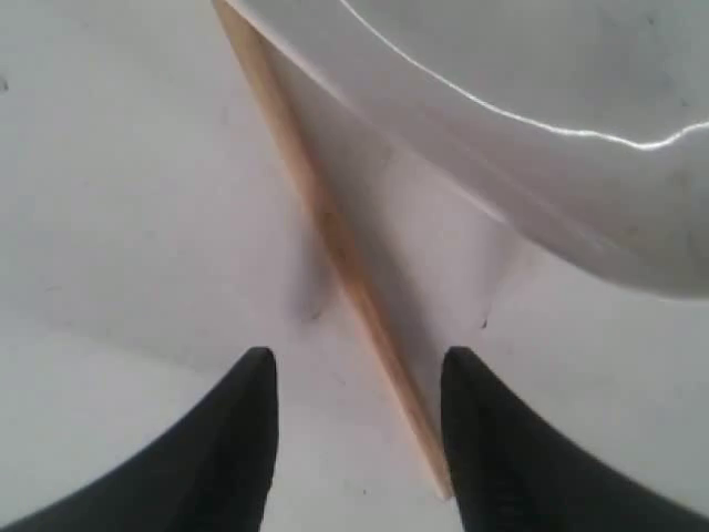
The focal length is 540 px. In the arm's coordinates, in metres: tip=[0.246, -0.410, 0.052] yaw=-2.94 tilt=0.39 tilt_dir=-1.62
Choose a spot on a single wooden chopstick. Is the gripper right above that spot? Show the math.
Single wooden chopstick: at (332, 238)
Going straight down, the gripper lands at: (352, 368)
Gap right in the picture ≈ -0.006 m
Gap up in the picture ≈ 0.033 m
Picture right, in the arm's axes = (cos(yaw), sin(yaw)) = (cos(-2.94), sin(-2.94)) = (-0.980, -0.200)
Picture up, in the arm's axes = (-sin(yaw), cos(yaw)) = (0.200, -0.980)
Move = gap right × picture right + gap up × picture up = -0.006 × (-0.980, -0.200) + 0.033 × (0.200, -0.980) = (0.012, -0.031) m
Target = tip + move = (0.246, -0.410) + (0.012, -0.031) = (0.258, -0.441) m
Length of the move = √(0.012² + (-0.031)²) = 0.033 m
Lined up (within 0.02 m)? 0.033 ≥ 0.02, so no
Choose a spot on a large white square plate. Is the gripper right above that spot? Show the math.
Large white square plate: at (532, 79)
Going straight down, the gripper lands at: (352, 368)
Gap right in the picture ≈ 0.046 m
Gap up in the picture ≈ 0.074 m
Picture right, in the arm's axes = (cos(yaw), sin(yaw)) = (cos(-2.94), sin(-2.94)) = (-0.980, -0.200)
Picture up, in the arm's axes = (-sin(yaw), cos(yaw)) = (0.200, -0.980)
Move = gap right × picture right + gap up × picture up = 0.046 × (-0.980, -0.200) + 0.074 × (0.200, -0.980) = (-0.030, -0.082) m
Target = tip + move = (0.246, -0.410) + (-0.030, -0.082) = (0.216, -0.492) m
Length of the move = √((-0.030)² + (-0.082)²) = 0.087 m
Lined up (within 0.02 m)? 0.087 ≥ 0.02, so no
